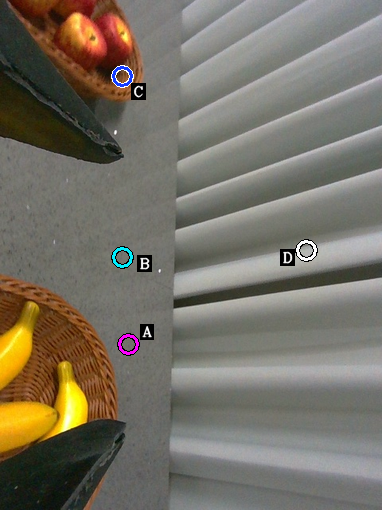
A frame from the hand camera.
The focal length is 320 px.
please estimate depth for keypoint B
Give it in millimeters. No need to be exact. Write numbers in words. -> five hundred thirty-three millimetres
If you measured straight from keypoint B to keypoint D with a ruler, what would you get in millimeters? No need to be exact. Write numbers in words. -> three hundred nine millimetres
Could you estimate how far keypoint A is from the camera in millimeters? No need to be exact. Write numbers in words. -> five hundred four millimetres
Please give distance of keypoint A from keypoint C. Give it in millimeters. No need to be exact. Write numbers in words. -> four hundred sixty-one millimetres
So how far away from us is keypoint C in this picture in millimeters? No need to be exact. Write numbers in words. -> five hundred fifty-nine millimetres
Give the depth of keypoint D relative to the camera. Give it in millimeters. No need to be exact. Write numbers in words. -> five hundred thirty millimetres
